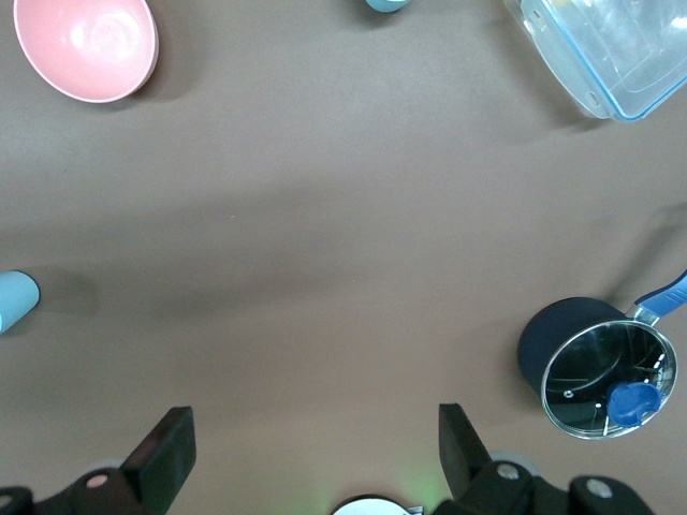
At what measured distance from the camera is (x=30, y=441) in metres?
0.612

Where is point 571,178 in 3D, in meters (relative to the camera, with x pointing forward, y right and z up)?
(0.522, 0.285, 0.102)

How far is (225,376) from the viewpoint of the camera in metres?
0.590

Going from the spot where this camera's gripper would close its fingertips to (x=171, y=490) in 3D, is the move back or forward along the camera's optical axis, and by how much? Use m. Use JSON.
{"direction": "back", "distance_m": 0.035}

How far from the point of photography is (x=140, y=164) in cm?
50.3

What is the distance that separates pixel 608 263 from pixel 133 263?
2.069 ft

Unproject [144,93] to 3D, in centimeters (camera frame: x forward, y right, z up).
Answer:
(48.0, -23.5, 19.3)

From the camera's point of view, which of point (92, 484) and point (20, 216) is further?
point (20, 216)

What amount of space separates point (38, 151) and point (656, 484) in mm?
1021

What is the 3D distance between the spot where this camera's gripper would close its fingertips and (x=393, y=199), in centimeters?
39.0

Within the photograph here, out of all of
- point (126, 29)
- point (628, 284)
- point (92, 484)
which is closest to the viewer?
point (92, 484)

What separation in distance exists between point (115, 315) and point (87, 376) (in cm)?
10.7

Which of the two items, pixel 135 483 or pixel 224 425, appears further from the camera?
pixel 224 425

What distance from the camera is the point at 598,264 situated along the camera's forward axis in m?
0.556

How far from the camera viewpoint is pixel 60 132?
0.490 meters

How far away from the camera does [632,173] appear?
0.522 metres

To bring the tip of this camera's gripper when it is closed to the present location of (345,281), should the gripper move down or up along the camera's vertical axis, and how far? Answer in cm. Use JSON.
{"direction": "up", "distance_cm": 3.0}

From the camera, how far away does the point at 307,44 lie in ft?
1.541

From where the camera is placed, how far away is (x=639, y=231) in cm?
54.4

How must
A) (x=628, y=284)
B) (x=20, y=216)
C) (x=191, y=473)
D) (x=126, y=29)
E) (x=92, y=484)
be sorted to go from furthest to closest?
(x=191, y=473), (x=628, y=284), (x=20, y=216), (x=126, y=29), (x=92, y=484)

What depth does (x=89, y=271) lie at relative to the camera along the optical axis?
0.540m

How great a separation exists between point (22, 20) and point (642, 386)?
780 mm

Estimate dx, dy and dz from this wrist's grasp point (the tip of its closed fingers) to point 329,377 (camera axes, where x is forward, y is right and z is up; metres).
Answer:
(0.431, -0.014, -0.109)

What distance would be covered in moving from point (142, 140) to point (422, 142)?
33.7 centimetres

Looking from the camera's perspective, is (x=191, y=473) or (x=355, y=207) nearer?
(x=355, y=207)

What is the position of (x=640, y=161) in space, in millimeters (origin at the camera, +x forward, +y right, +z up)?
(518, 370, 123)

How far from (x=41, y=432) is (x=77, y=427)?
2.14 inches
